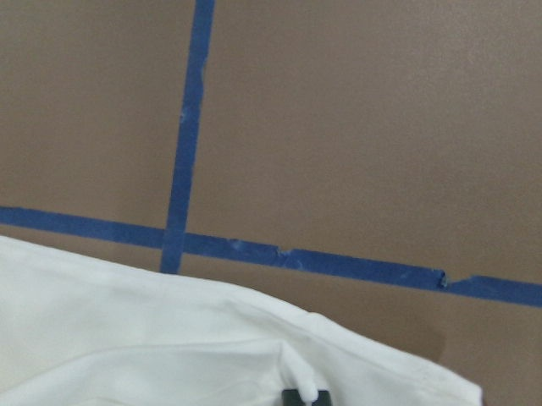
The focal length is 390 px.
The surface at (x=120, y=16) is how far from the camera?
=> ~20.1 centimeters
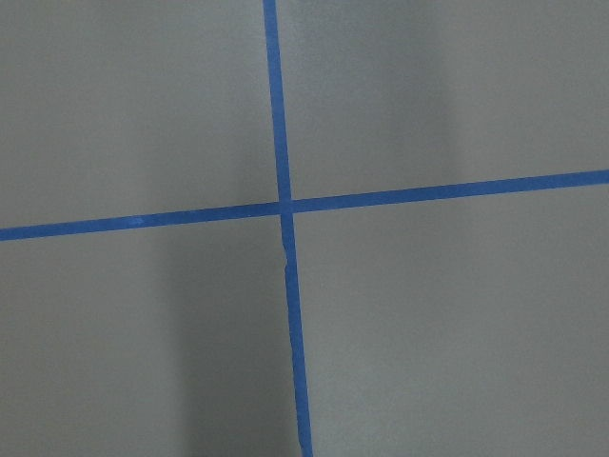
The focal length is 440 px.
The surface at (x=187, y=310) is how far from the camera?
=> ~34.7 centimeters
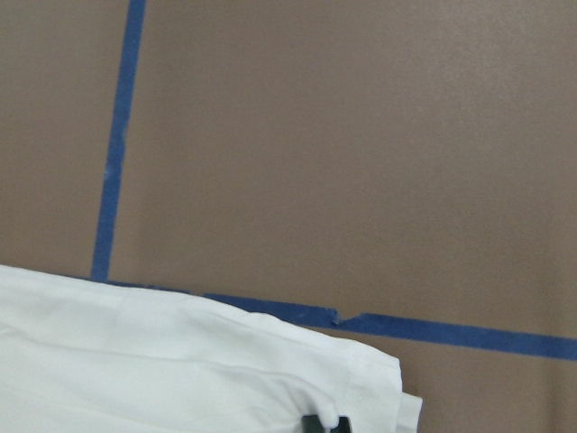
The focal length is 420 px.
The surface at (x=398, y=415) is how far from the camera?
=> ~17.0 centimeters
